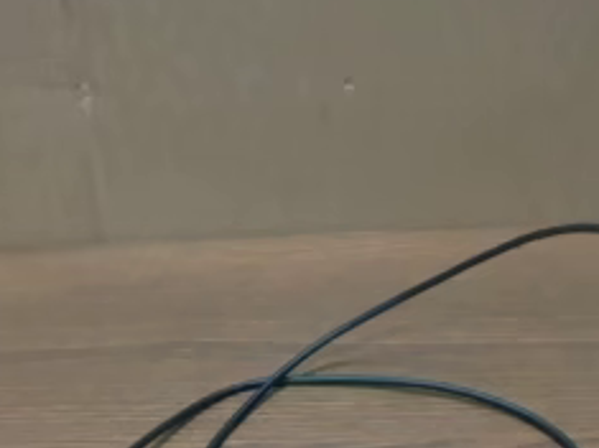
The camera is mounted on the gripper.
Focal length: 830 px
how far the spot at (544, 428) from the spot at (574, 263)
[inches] 7.5 in
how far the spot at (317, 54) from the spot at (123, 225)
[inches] 7.9 in
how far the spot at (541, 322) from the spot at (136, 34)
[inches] 13.3 in
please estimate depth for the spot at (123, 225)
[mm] 645 mm
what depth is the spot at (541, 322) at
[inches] 19.8 in
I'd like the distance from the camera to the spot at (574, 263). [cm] 56.8 cm
